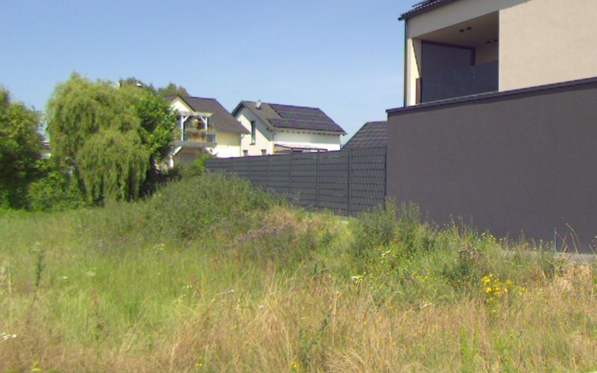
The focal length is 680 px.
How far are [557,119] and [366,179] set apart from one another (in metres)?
8.01

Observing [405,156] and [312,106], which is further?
[312,106]

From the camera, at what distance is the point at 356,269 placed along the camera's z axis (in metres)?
13.8

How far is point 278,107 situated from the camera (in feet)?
238

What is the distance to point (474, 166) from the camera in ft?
49.1

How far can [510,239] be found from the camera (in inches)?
480

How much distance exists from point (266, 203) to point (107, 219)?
695 cm

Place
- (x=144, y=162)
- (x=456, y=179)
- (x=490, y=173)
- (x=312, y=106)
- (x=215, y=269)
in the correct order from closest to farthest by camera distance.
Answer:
(x=490, y=173), (x=456, y=179), (x=215, y=269), (x=144, y=162), (x=312, y=106)

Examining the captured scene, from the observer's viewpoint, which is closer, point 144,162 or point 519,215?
point 519,215

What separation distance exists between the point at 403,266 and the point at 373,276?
83 centimetres

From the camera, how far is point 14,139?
3727 centimetres

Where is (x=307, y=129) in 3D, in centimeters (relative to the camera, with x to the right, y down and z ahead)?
(110, -570, 7177)

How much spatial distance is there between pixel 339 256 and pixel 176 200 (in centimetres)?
1270

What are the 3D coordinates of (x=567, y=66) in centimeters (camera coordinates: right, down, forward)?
(649, -278, 1549)

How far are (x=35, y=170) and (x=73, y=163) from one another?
187 cm

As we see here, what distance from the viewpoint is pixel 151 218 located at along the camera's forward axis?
2601cm

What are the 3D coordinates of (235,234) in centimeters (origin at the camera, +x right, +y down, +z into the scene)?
(-165, 125, 1922)

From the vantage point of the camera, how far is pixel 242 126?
2493 inches

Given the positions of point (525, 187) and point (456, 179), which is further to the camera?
point (456, 179)

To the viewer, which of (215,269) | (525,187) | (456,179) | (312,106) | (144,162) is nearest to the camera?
(525,187)

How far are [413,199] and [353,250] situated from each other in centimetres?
242

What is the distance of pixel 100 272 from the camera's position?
16.1 m

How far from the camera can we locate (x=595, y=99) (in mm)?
11558
